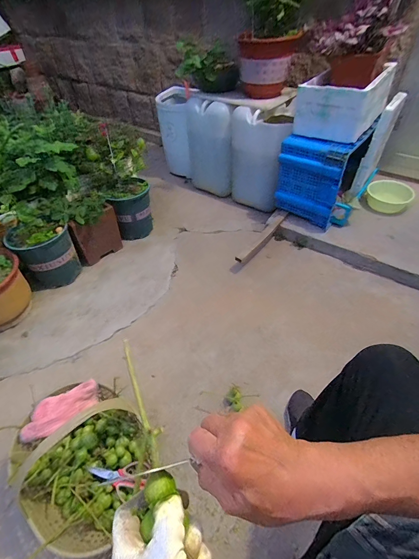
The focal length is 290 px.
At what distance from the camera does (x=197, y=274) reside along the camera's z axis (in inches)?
49.97

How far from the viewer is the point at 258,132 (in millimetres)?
1342

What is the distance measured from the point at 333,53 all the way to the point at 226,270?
3.272ft

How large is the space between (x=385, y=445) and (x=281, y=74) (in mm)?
1545

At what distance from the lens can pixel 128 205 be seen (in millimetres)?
1363

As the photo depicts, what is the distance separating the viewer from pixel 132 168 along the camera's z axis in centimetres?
137.2

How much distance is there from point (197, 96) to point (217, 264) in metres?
0.89

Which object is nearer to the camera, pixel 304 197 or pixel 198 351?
pixel 198 351

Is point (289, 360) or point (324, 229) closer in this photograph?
point (289, 360)

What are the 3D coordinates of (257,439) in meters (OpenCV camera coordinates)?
(0.044, 0.149, 0.269)

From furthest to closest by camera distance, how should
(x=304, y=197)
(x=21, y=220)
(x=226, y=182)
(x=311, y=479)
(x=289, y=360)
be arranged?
(x=226, y=182)
(x=304, y=197)
(x=21, y=220)
(x=289, y=360)
(x=311, y=479)

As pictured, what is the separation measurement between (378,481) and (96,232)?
1.32 meters

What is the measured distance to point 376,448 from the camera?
0.922ft

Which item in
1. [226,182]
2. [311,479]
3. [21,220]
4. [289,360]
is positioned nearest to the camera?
[311,479]

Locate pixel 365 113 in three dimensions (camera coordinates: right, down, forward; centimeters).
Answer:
(68.1, -72.4, 126.1)

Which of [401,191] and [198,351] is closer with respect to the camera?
[198,351]

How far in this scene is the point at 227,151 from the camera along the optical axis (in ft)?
5.10

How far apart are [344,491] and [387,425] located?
33.7 centimetres

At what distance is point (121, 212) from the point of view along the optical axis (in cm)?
136.7

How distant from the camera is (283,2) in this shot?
116.3cm

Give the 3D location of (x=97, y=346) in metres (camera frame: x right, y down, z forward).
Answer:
(-0.418, 0.251, 1.078)

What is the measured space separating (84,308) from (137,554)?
105.3cm

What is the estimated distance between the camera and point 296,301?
1.19 m
